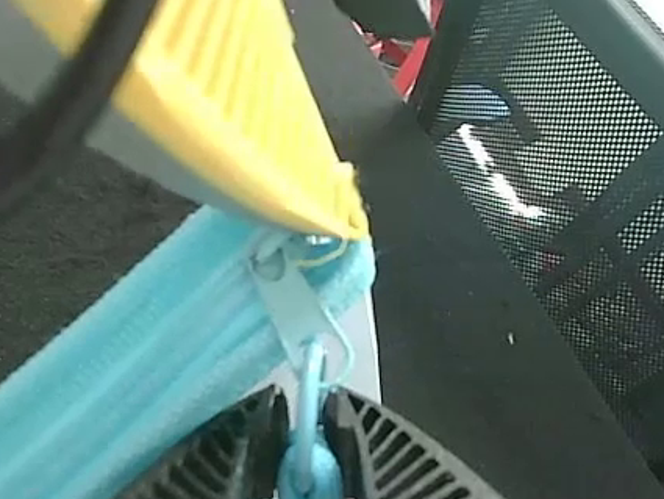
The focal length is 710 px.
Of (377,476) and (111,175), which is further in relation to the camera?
(111,175)

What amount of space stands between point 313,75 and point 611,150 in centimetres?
22.5

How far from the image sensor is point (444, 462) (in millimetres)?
102

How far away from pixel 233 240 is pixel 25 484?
4.9 cm

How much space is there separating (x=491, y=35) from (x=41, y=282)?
0.375m

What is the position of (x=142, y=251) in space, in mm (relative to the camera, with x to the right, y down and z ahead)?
(-98, 1, 372)

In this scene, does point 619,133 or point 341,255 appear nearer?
point 341,255

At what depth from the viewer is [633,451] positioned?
46.9 centimetres

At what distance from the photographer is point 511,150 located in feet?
1.860

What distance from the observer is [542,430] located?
0.438 m

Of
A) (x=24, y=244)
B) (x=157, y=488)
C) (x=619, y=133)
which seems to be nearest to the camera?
(x=157, y=488)

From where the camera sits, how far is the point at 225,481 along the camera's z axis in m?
0.102

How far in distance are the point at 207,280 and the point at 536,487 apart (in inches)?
13.75

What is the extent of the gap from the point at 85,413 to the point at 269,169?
0.151ft

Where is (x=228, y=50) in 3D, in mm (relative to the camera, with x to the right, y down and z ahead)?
(-11, -22, 80)

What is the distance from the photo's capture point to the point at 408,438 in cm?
11.1

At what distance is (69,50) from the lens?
63 mm

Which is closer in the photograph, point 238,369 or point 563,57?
point 238,369

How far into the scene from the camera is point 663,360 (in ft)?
1.696

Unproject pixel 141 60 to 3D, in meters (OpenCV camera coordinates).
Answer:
(-0.018, -0.017, 0.067)

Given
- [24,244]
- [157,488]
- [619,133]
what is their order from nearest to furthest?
[157,488] → [24,244] → [619,133]

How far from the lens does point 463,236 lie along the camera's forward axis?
1.706 ft

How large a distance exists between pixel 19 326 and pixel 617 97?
38.7cm
